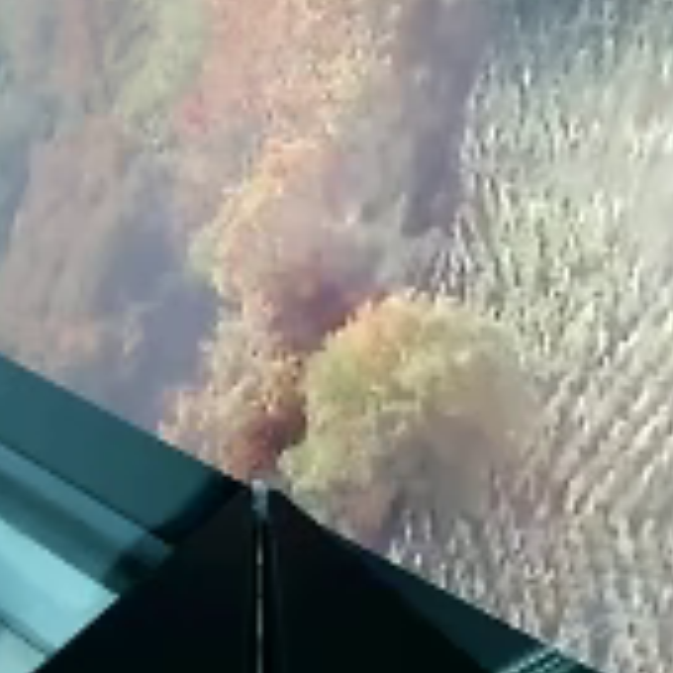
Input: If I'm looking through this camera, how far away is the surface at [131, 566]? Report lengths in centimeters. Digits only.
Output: 45.6
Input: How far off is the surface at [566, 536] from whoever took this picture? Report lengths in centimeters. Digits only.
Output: 36.1
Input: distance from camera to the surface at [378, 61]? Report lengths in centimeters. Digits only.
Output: 39.6
